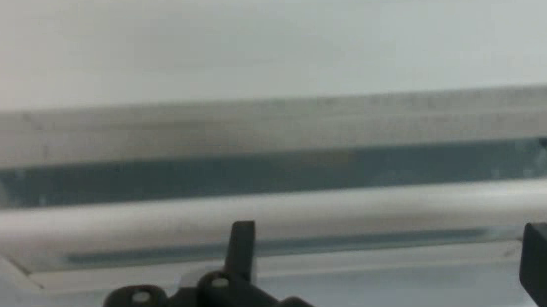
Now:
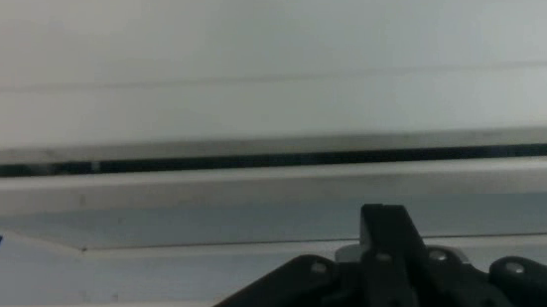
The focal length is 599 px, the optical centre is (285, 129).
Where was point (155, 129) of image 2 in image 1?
[108, 99]
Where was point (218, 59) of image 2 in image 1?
[155, 55]
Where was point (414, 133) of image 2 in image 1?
[289, 100]
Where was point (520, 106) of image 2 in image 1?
[358, 82]
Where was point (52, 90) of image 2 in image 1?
[34, 75]
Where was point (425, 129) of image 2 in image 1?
[296, 97]
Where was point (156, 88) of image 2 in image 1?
[110, 73]
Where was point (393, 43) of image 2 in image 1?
[276, 45]
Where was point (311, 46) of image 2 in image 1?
[220, 47]
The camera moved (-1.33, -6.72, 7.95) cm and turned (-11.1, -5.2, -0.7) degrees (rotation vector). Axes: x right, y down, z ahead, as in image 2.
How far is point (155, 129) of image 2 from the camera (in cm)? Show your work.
Same point in image 1: (108, 99)
Lens distortion: small
With the camera's turn undone = (108, 99) rotated by (11.1, 5.2, 0.7) degrees = (163, -20)
Disparity in y = -20 − 129 = -149 px
Pixels from centre = -20 − 129 = -149 px
Depth = (focal length × move down − pixels from centre × move ahead) / disparity = (599 × (-6.72) − (-149) × 7.95) / (-149) = (-4025.28 − (-1184.55)) / (-149) = -2840.73 / (-149) = 19.1 cm
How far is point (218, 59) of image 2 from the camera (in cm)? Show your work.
Same point in image 1: (155, 55)
Lens distortion: small
With the camera's turn undone = (155, 55) rotated by (11.1, 5.2, 0.7) degrees = (208, -66)
Disparity in y = -66 − 59 = -125 px
Pixels from centre = -66 − 129 = -195 px
Depth = (focal length × move down − pixels from centre × move ahead) / disparity = (599 × (-6.72) − (-195) × 7.95) / (-125) = (-4025.28 − (-1550.25)) / (-125) = -2475.03 / (-125) = 19.8 cm
